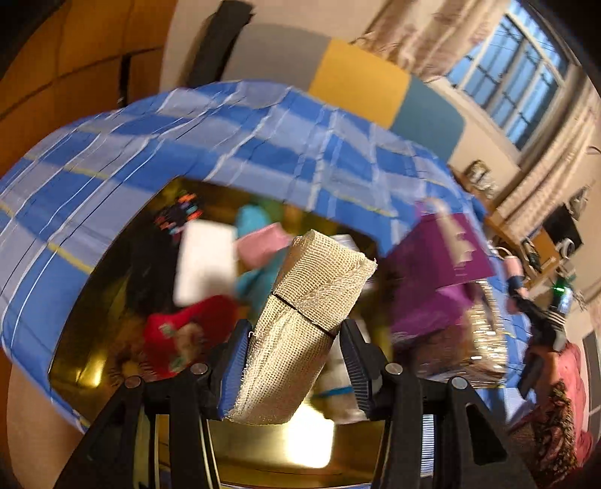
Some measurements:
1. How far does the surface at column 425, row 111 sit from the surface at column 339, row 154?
64.4cm
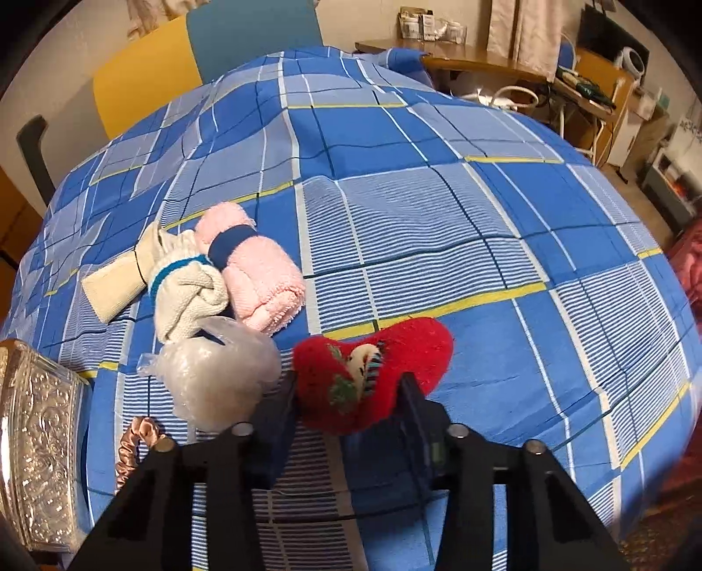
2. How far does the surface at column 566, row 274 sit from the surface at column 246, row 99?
48.1cm
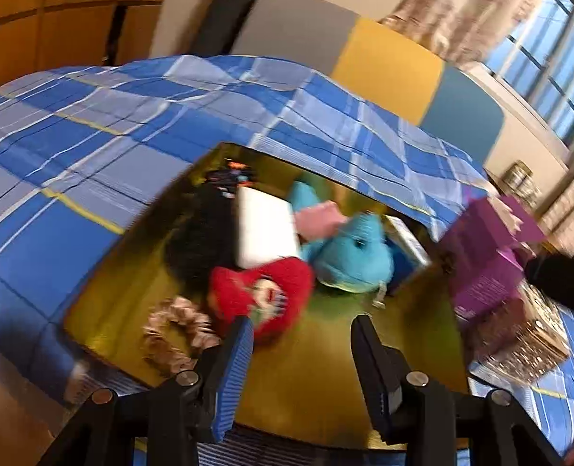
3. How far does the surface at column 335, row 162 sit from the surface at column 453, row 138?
80.9cm
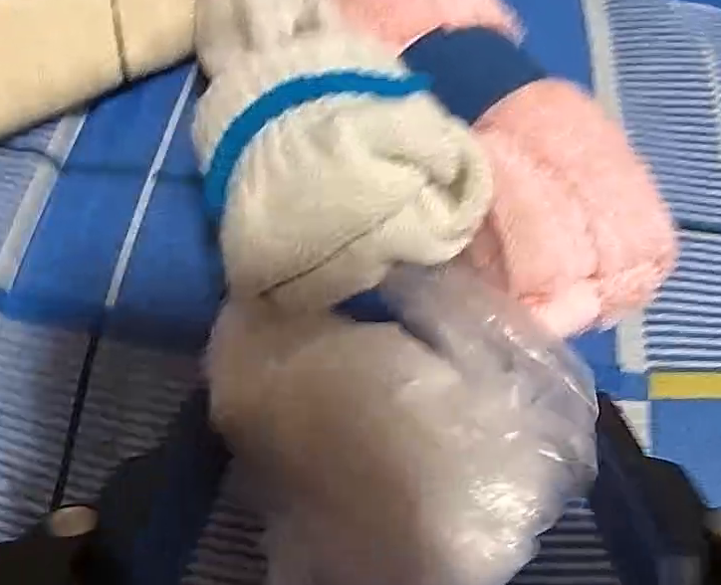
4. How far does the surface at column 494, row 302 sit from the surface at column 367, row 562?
4.9cm
